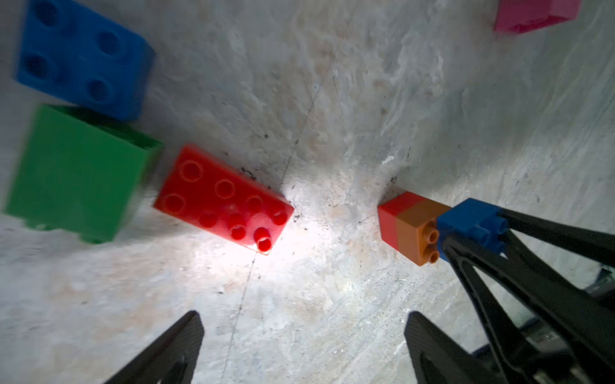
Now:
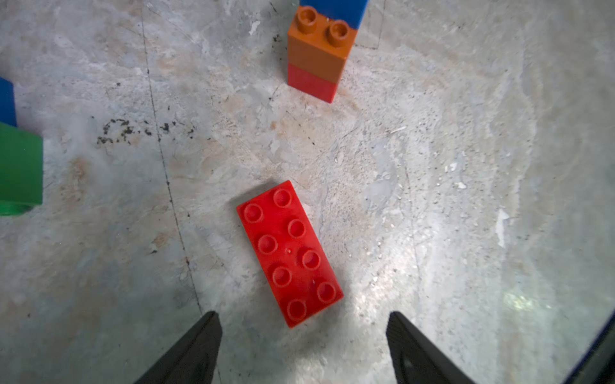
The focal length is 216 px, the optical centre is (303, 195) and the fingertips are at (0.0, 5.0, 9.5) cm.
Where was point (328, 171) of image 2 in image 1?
[355, 286]
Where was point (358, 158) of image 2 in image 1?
[374, 286]
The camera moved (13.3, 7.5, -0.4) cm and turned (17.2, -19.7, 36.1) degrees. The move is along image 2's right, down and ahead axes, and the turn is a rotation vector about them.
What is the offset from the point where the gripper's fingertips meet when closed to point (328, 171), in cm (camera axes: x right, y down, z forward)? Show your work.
Same point in image 1: (355, 286)
Lens distortion: small
With the camera's turn undone = (355, 286) rotated by (-17.2, 19.7, -36.1) degrees = (553, 302)
Parallax in x = 553 - 328 = 225 px
Pixels from centre = 553 - 303 = 250 px
Depth = (focal length · move right - pixels from centre · move ahead) / parallax = (216 · 13.3 - 250 · (-0.4)) / 225 = (2872.8 - (-100)) / 225 = 2972.8 / 225 = 13.2 cm
Right of the camera = (x - centre x) · depth / focal length = (328 - 303) · 13.2 / 216 = 1.5 cm
Down from the camera = (y - centre y) · depth / focal length = (171 - 195) · 13.2 / 216 = -1.5 cm
Offset = (right, down, depth) - fingertips = (1.5, -1.5, 13.2) - (0.0, 5.0, 9.5) = (1.5, -6.5, 3.7) cm
Is that point where the fingertips would close? no
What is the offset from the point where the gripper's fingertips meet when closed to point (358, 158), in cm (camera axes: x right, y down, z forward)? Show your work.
Same point in image 1: (374, 286)
Lens distortion: small
With the camera's turn undone = (374, 286) rotated by (-17.2, 19.7, -36.1) degrees = (582, 288)
Parallax in x = 582 - 358 = 224 px
Pixels from centre = 582 - 303 = 279 px
Depth = (focal length · move right - pixels from centre · move ahead) / parallax = (216 · 13.3 - 279 · (-0.4)) / 224 = (2872.8 - (-111.6)) / 224 = 2984.4 / 224 = 13.3 cm
Right of the camera = (x - centre x) · depth / focal length = (358 - 303) · 13.3 / 216 = 3.4 cm
Down from the camera = (y - centre y) · depth / focal length = (158 - 195) · 13.3 / 216 = -2.3 cm
Offset = (right, down, depth) - fingertips = (3.4, -2.3, 13.3) - (0.0, 5.0, 9.5) = (3.4, -7.3, 3.8) cm
Is that point where the fingertips would close? no
